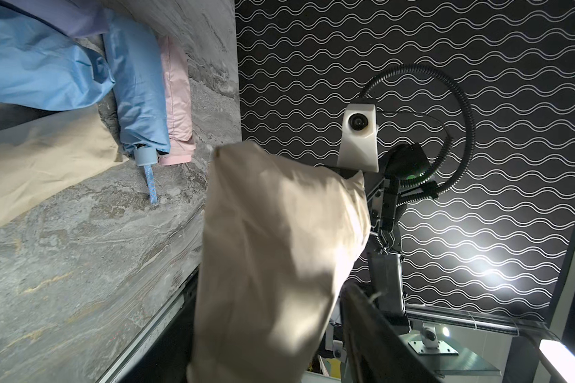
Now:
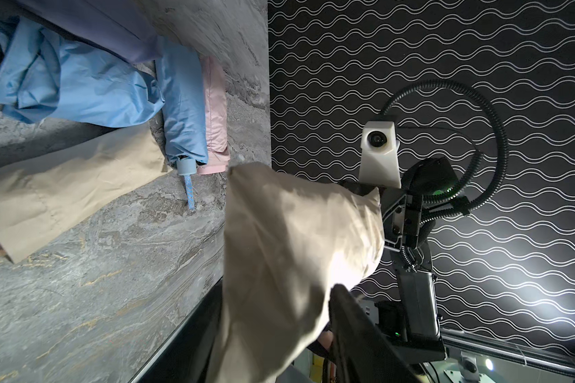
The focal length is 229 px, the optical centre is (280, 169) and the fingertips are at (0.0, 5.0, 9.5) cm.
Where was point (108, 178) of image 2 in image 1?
[45, 168]
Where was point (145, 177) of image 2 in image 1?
[95, 167]
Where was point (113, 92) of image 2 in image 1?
[47, 67]
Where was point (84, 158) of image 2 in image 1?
[12, 145]
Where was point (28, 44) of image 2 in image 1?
out of view
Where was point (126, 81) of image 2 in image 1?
[65, 56]
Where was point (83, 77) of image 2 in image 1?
[4, 47]
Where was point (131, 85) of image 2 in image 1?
[72, 61]
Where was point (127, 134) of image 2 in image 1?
[69, 118]
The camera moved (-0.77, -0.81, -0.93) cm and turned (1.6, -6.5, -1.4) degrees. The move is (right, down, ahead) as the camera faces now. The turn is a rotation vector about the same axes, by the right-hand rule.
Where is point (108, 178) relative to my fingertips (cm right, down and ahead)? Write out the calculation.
In image 1: (45, 168)
Lens distortion: small
With the camera's turn undone = (45, 168) rotated by (-1.6, 6.5, 1.4) degrees = (93, 169)
Disparity in x = 93 - 108 = -15 px
Pixels from centre = 93 - 280 = -187 px
Depth = (focal length × move right - pixels from centre × move ahead) / disparity = (229 × (-0.77) - (-187) × (-0.93)) / (-15) = (-176.33 - 173.91) / (-15) = -350.24 / (-15) = 23.3 cm
Right of the camera = (x - centre x) × depth / focal length = (108 - 280) × 23.3 / 229 = -17.5 cm
Down from the camera = (y - centre y) × depth / focal length = (178 - 169) × 23.3 / 229 = 0.9 cm
From the fingertips = (right, down, depth) - fingertips = (-17.5, 0.9, 23.3) - (0.0, 5.0, 9.5) = (-17.5, -4.1, 13.8) cm
If I closed now, would that point be between the fingertips? no
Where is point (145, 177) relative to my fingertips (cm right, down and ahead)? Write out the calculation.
In image 1: (95, 167)
Lens distortion: small, but non-square pixels can throw off triangulation
Depth by eye ≈ 27.4 cm
Right of the camera = (x - centre x) × depth / focal length = (145 - 280) × 27.4 / 229 = -16.2 cm
Down from the camera = (y - centre y) × depth / focal length = (177 - 169) × 27.4 / 229 = 1.0 cm
From the fingertips = (right, down, depth) - fingertips = (-16.2, 1.0, 27.4) - (0.0, 5.0, 9.5) = (-16.2, -4.0, 17.9) cm
If I closed now, would that point be between the fingertips? no
